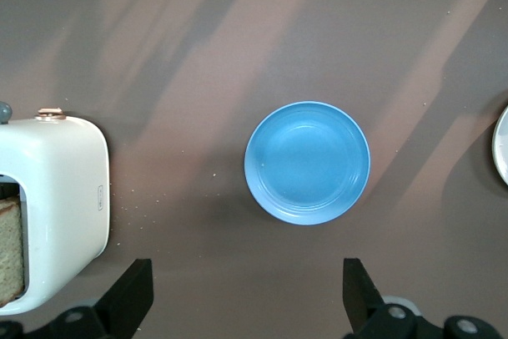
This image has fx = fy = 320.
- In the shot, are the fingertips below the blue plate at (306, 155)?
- Yes.
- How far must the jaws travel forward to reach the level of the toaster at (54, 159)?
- 21.3 cm.
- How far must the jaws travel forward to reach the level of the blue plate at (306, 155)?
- 36.6 cm.
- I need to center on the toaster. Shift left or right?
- Left.
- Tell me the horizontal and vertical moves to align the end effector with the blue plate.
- 7.0 cm right, 0.8 cm up.
